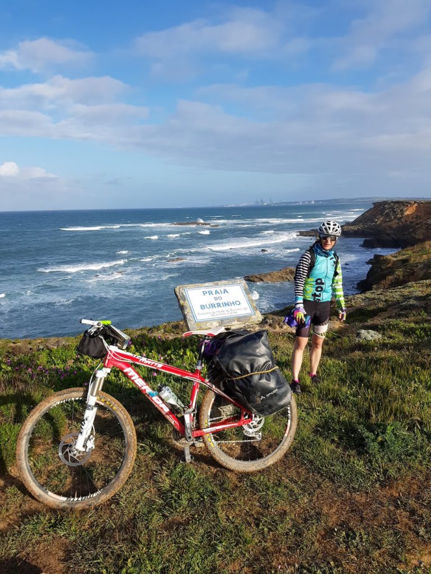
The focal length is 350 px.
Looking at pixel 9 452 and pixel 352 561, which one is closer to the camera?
pixel 352 561

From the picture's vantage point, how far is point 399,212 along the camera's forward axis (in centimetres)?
6097

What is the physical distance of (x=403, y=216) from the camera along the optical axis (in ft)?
196

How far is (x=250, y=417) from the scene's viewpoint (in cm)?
387

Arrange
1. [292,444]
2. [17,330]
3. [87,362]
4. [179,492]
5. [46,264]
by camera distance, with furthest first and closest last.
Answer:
[46,264] > [17,330] > [87,362] > [292,444] > [179,492]

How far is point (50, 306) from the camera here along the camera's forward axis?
28984 millimetres

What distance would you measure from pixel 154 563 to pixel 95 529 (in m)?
0.66

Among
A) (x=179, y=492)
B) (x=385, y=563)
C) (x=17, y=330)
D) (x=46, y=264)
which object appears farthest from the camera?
(x=46, y=264)

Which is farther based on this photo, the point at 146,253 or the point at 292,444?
the point at 146,253

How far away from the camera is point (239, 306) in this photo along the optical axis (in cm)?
568

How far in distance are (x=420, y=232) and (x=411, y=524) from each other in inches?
2118

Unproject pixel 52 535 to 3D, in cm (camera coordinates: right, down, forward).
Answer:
(-140, 214, 305)

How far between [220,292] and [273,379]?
8.09 ft

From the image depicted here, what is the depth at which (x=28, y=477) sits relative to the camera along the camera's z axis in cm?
323

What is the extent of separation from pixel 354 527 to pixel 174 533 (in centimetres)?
158

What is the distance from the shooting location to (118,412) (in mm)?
3420

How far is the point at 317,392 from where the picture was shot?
17.1 ft

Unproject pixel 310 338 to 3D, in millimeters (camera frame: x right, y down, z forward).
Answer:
(2625, 1432, 9773)

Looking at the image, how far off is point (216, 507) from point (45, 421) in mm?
2319

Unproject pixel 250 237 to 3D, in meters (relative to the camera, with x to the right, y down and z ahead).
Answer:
(7.39, -10.52, 75.88)

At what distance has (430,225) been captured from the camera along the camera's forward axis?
162 feet

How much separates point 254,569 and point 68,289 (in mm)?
34707
